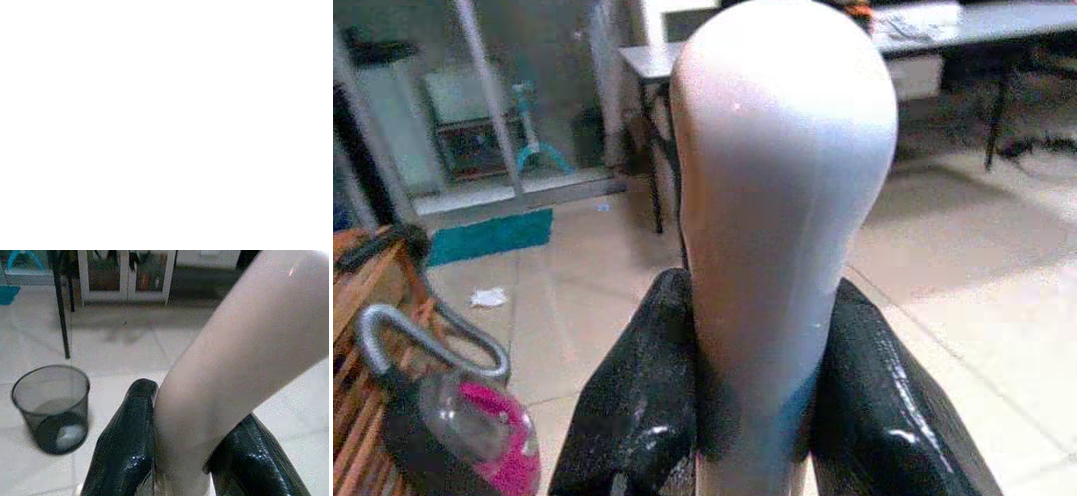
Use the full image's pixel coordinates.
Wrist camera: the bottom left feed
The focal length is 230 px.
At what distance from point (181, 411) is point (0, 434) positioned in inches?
39.81

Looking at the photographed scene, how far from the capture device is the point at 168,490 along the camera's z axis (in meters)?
0.079

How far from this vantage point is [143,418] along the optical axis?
0.191ft

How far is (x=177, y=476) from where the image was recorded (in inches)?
2.88

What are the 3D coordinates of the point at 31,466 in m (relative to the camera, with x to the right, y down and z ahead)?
(-0.453, 0.319, 0.783)

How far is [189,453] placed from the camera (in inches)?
2.61

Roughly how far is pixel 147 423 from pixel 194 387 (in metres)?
0.015

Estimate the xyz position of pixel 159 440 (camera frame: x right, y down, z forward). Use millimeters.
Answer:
(-2, 20, 68)

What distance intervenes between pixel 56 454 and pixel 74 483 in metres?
0.128

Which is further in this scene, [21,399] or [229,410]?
[21,399]

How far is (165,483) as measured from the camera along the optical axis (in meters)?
0.077

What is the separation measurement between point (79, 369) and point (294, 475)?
81.9 centimetres

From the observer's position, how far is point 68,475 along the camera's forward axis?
2.554 feet

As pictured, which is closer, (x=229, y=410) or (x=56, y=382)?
(x=229, y=410)

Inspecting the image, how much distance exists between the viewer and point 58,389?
2.860ft

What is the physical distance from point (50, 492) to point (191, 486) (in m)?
0.828

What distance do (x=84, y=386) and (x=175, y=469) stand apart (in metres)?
0.790

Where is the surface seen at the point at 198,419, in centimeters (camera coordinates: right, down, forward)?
(0.9, 1.2, 6.0)

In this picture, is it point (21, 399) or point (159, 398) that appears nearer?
point (159, 398)

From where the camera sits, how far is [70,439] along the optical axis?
0.807 meters

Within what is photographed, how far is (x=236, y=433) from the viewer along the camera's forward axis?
0.191ft
